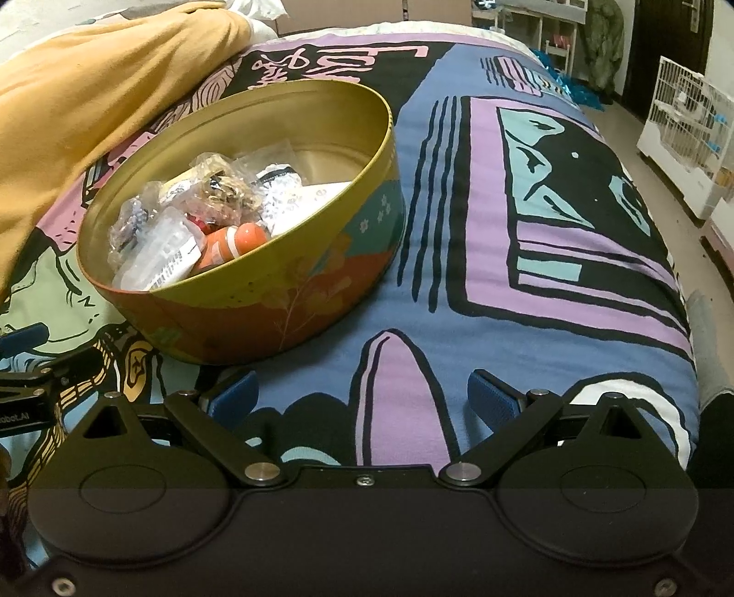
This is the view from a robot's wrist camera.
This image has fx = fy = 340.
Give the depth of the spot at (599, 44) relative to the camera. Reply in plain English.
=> Roughly 171.8 cm from the viewpoint.
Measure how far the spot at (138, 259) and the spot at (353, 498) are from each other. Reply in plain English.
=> Roughly 27.5 cm.
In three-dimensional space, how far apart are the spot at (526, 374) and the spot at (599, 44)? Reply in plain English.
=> Roughly 311.1 cm.
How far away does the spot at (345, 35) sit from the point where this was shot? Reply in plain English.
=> Roughly 73.0 cm from the viewpoint.
